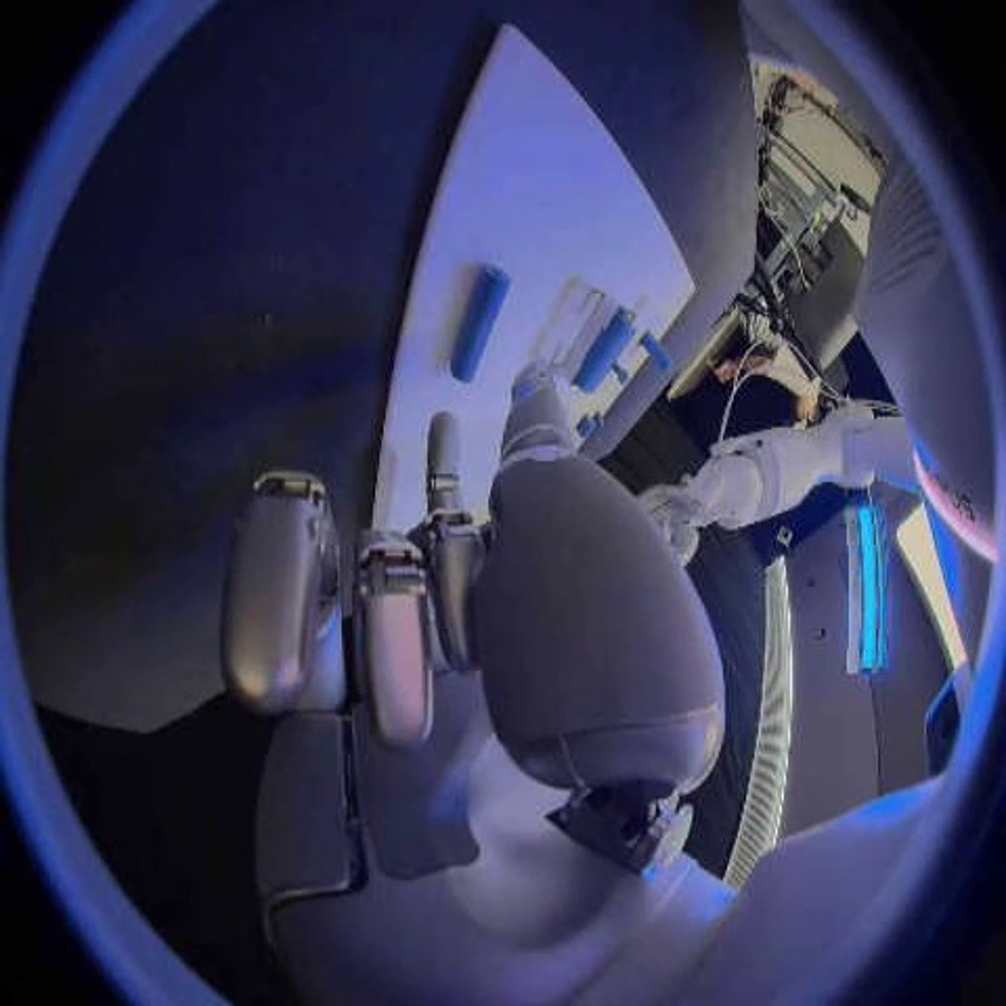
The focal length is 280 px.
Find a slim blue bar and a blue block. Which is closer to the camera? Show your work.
Slim blue bar: pixel (478, 319), depth ≈ 12.1 cm
Blue block: pixel (610, 346), depth ≈ 19.4 cm
Compare the depths: 12.1 < 19.4
Closer: slim blue bar
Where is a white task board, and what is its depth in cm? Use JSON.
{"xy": [527, 189], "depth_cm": 9.6}
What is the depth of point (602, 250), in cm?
15.0
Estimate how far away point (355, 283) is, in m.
0.089
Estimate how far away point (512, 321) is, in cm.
15.8
